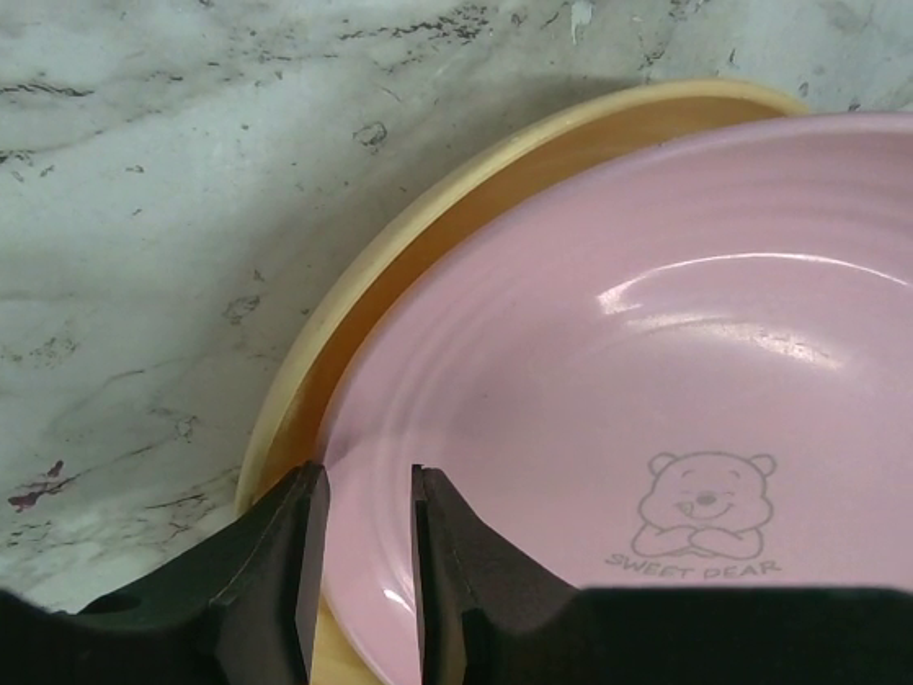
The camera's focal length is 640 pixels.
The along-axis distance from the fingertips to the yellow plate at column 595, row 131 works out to 44 mm.
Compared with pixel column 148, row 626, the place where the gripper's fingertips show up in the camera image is higher.
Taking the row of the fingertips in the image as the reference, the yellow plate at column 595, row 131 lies above it.
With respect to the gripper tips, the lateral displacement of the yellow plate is 48 mm right.
